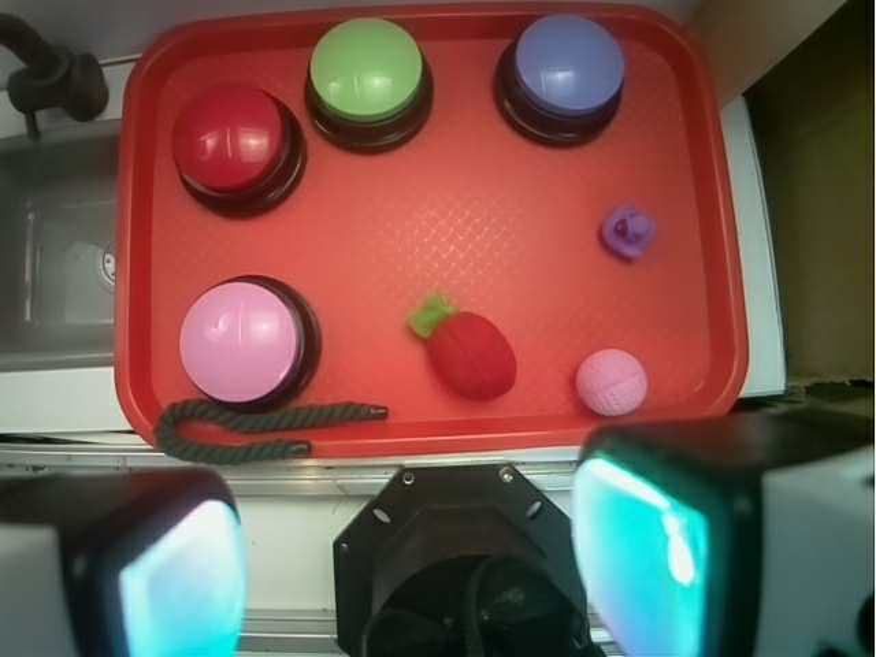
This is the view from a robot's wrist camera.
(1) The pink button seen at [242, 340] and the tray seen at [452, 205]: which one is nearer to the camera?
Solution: pink button
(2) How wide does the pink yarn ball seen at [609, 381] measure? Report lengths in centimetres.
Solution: 4.0
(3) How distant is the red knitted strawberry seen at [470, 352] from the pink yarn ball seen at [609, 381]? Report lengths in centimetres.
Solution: 8.5
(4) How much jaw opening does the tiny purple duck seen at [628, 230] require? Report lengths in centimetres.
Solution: 3.2
